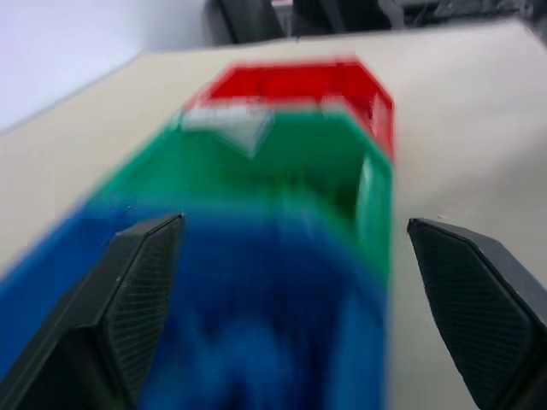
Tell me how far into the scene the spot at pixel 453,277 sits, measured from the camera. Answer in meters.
~0.078 m
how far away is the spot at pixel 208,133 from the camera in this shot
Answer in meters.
~0.261 m
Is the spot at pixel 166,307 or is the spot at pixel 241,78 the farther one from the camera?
the spot at pixel 241,78
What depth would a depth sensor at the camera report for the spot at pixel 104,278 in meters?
~0.064 m
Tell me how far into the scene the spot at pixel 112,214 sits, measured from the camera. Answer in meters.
~0.165 m
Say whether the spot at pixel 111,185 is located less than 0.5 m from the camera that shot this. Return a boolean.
true
